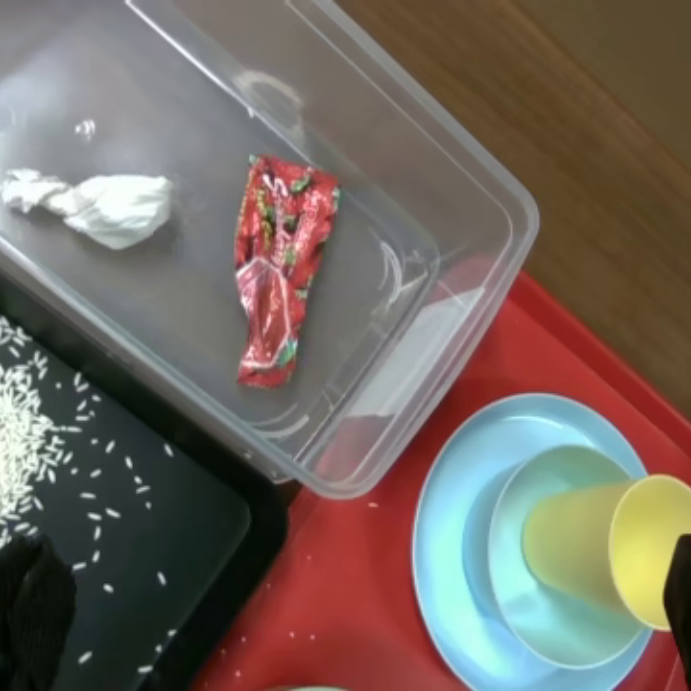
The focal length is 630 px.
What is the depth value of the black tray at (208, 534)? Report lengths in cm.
31.9 cm
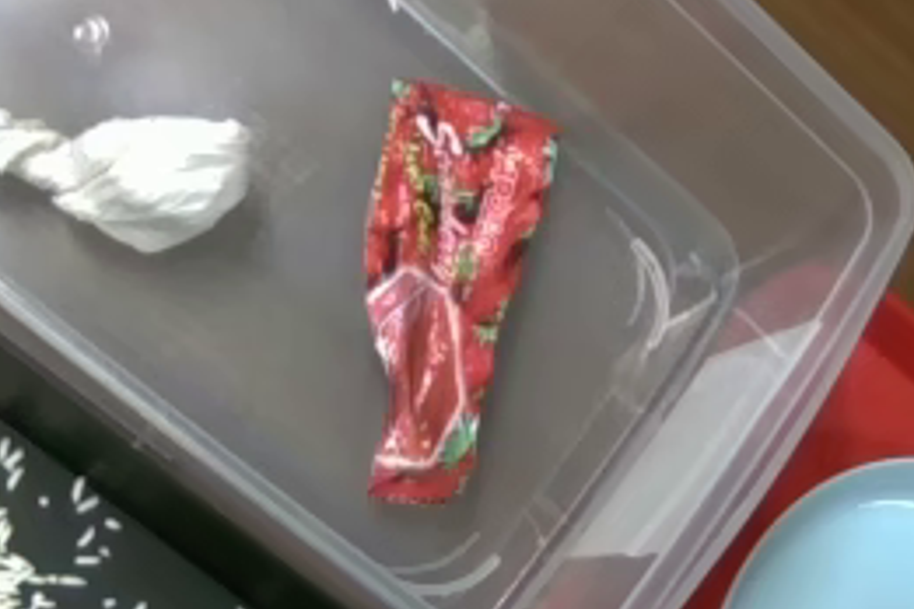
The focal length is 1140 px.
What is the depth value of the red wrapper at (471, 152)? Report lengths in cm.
36.3 cm
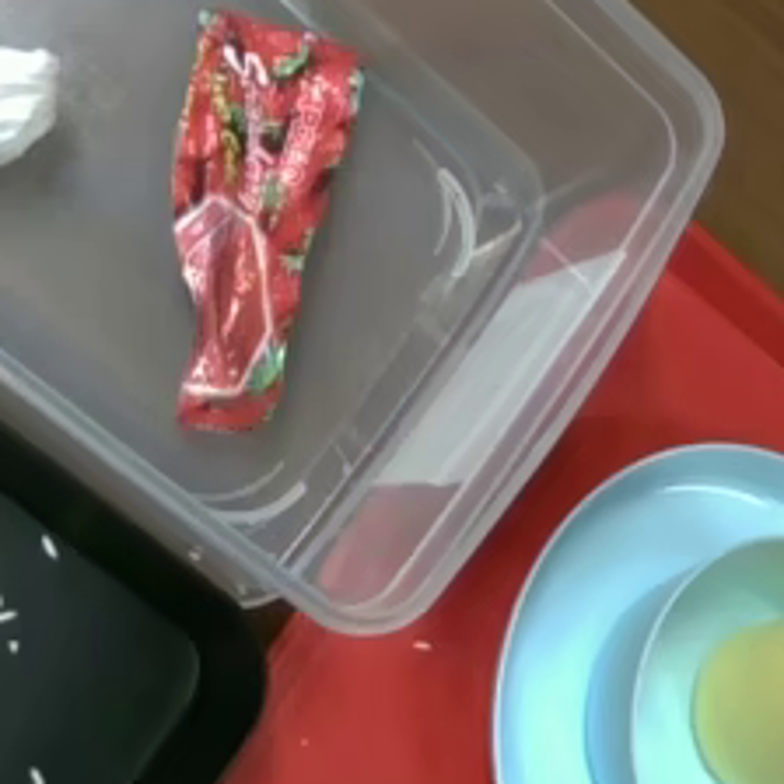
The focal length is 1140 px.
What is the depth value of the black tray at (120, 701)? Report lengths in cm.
32.0 cm
